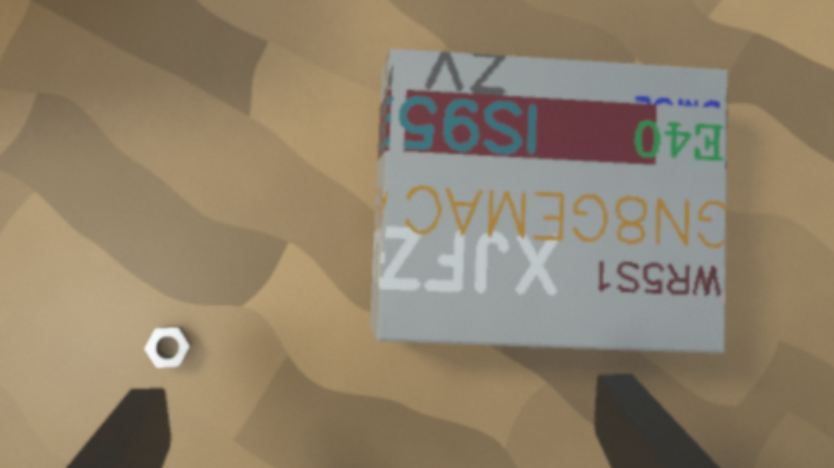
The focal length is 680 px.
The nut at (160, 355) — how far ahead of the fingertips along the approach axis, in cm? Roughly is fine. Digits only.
4
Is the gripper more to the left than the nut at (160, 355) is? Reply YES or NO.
NO
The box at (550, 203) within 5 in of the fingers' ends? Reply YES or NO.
YES
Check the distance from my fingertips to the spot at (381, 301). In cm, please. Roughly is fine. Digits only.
3
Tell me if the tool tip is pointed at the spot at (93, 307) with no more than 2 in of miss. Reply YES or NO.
NO
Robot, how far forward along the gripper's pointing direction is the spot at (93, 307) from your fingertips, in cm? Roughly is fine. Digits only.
4
